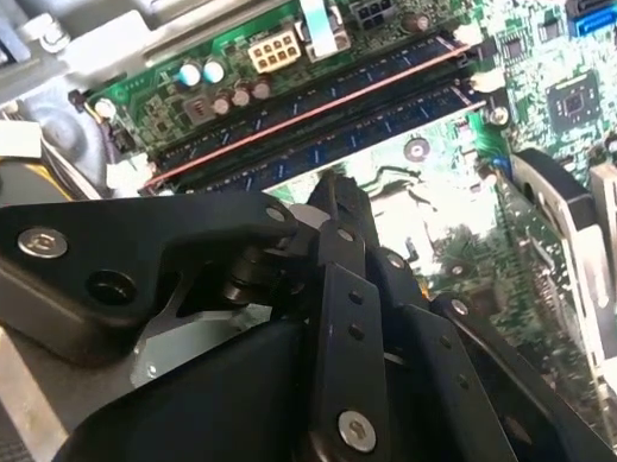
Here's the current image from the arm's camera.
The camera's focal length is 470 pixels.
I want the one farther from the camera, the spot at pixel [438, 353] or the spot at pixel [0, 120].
The spot at pixel [0, 120] is farther.
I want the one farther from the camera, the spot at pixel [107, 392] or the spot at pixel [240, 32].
The spot at pixel [240, 32] is farther.
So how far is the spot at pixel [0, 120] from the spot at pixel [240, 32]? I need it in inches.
Roughly 3.9 inches in a straight line.
